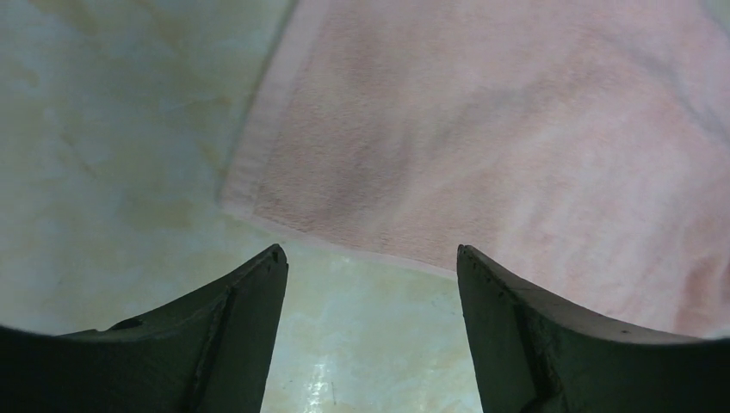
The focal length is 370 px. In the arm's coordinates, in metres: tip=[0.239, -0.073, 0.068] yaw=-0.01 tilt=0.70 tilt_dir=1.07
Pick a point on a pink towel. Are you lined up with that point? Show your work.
Pink towel: at (505, 126)
Spot straight below the gripper: (331, 215)
Gap right in the image ≈ 0.114 m
Gap up in the image ≈ 0.045 m
Image right, in the arm's axes = (cos(yaw), sin(yaw)) = (cos(-0.01), sin(-0.01)) = (1.000, -0.010)
Image up, in the arm's axes = (-sin(yaw), cos(yaw)) = (0.010, 1.000)
Move = gap right × image right + gap up × image up = 0.114 × (1.000, -0.010) + 0.045 × (0.010, 1.000) = (0.114, 0.044) m
Target = tip + move = (0.239, -0.073) + (0.114, 0.044) = (0.353, -0.029) m
Length of the move = √(0.114² + 0.044²) = 0.122 m
Lined up (within 0.02 m)? 0.122 ≥ 0.02, so no
